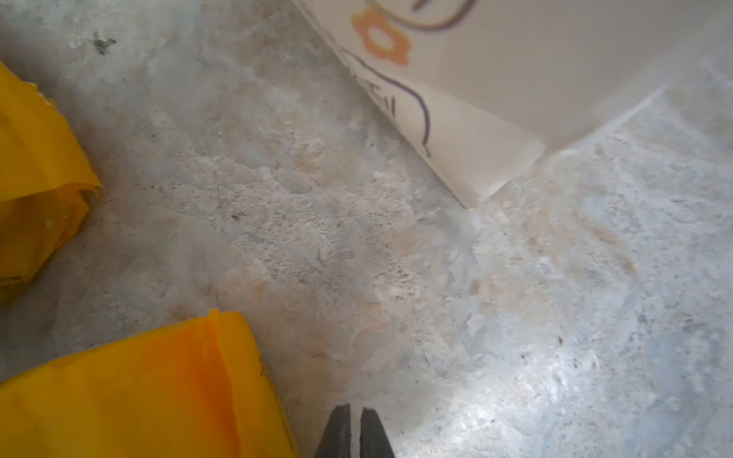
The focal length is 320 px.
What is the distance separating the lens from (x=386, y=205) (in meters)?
0.12

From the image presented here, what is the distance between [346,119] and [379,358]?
0.287 feet

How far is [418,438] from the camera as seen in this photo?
0.12 metres

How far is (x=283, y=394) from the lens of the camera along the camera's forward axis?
12.1 cm

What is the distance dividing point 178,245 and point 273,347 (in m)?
0.06

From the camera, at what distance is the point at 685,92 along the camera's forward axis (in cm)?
12.2

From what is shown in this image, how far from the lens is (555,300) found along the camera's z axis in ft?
0.39

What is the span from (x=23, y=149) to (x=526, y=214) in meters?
0.18

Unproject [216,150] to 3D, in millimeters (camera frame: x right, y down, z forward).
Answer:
(-61, -30, 128)

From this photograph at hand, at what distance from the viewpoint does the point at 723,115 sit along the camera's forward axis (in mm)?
121

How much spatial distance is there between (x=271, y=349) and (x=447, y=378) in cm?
6.8

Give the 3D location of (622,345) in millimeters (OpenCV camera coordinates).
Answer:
(92, 39, 118)

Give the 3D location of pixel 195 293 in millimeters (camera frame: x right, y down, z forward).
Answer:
(-69, 24, 125)

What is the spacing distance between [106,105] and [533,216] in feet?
0.58

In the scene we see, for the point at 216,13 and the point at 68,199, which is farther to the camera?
the point at 216,13

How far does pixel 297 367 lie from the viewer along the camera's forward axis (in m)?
0.12

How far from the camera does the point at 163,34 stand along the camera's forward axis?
13.3cm

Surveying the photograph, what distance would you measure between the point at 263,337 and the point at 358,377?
0.04m

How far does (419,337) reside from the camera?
0.12 metres
